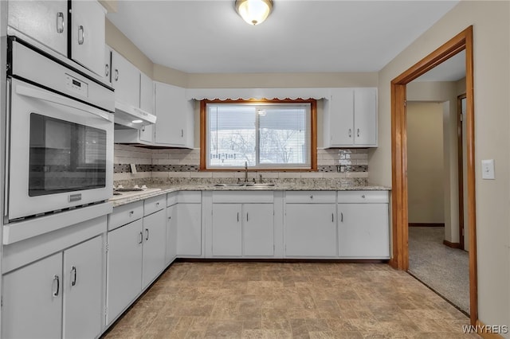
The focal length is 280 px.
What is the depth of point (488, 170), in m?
1.78
